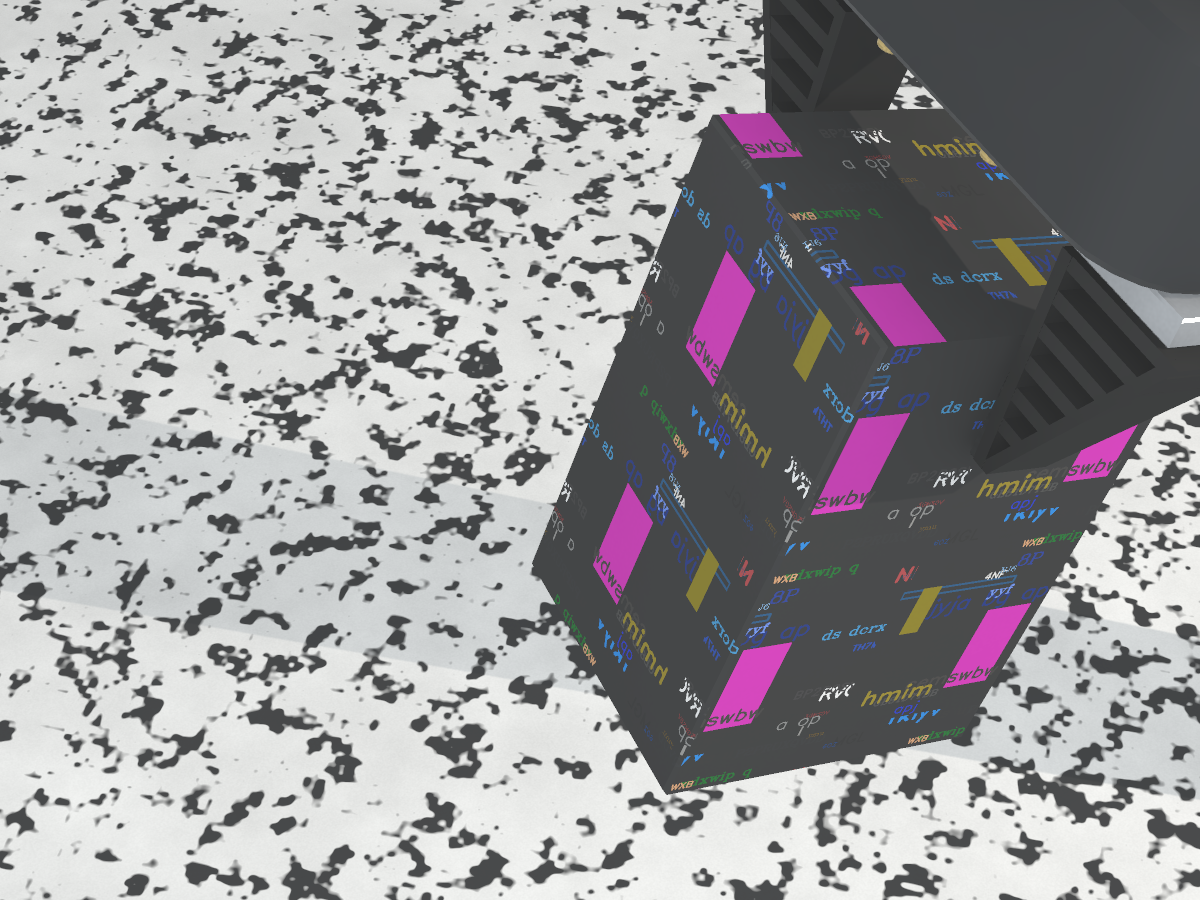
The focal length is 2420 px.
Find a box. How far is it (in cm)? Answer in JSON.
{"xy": [817, 453], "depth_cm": 42.1}
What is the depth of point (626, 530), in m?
0.48
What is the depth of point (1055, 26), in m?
0.39
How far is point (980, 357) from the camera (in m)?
0.42
